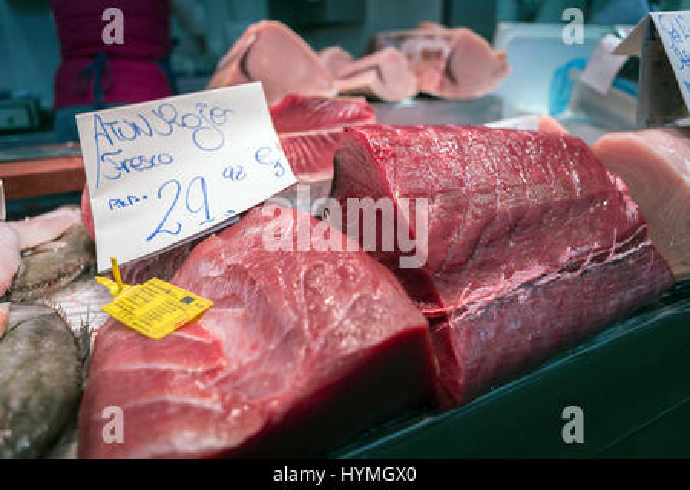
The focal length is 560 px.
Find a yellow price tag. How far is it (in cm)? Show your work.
Position in the image: (152, 305)
Endpoints: (97, 279), (203, 313)
Size in pixels = sqrt((203 - 97)^2 + (313 - 279)^2) = 111 px
Real size: about 8.7 cm
Depth = focal length * real size / size in pixels = 560 * 8.7 / 111 = 43.9 cm
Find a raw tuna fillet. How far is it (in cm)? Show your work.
Position in the image: (262, 351)
Endpoints: (82, 409), (413, 305)
Size in pixels = sqrt((413 - 82)^2 + (409 - 305)^2) = 347 px
Real size: about 23.9 cm
Depth = focal length * real size / size in pixels = 560 * 23.9 / 347 = 38.6 cm
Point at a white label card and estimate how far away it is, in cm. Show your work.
Position in the image: (178, 167)
Endpoints: (92, 204), (273, 127)
Size in pixels = sqrt((273 - 92)^2 + (204 - 127)^2) = 197 px
Real size: about 18.2 cm
Depth = focal length * real size / size in pixels = 560 * 18.2 / 197 = 51.7 cm
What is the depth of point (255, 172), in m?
0.55
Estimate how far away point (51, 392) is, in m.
0.39
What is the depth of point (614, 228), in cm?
53.6
